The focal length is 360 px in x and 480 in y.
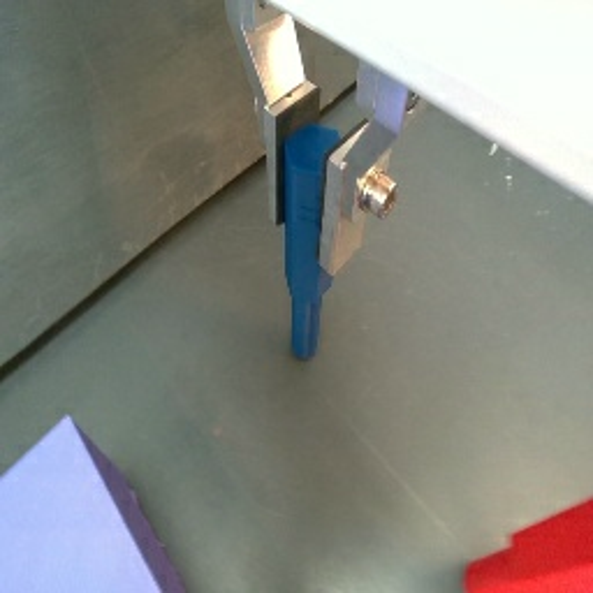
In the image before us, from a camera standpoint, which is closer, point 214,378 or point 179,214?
point 214,378

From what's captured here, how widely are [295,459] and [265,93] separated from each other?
125 mm

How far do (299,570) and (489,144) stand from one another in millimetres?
278

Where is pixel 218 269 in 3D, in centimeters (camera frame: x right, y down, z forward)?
(-4.5, -1.4, 23.1)

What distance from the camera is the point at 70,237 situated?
0.202 meters

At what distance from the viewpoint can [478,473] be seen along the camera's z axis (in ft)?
0.579

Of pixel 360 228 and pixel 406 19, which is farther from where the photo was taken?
pixel 360 228

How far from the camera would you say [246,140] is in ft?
0.852

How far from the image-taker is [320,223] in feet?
0.482

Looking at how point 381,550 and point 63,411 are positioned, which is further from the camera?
point 63,411

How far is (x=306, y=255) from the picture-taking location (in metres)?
0.159

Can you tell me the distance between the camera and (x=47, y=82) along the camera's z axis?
0.193 meters

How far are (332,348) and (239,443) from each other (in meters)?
0.065

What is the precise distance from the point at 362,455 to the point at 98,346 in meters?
0.152

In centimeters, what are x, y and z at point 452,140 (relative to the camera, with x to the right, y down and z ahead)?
(13.4, -9.8, 29.5)

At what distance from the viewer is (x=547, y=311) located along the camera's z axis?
220mm

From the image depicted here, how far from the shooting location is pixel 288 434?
18.4 cm

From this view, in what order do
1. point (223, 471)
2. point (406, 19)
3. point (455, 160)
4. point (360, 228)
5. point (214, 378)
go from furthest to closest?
point (455, 160)
point (214, 378)
point (223, 471)
point (360, 228)
point (406, 19)

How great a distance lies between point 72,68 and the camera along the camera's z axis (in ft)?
0.654

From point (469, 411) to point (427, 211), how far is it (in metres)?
0.112

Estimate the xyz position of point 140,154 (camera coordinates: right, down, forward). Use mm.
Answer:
(-91, -67, 221)

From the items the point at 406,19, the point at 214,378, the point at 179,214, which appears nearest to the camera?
the point at 406,19

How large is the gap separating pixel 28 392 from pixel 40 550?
4.10 inches
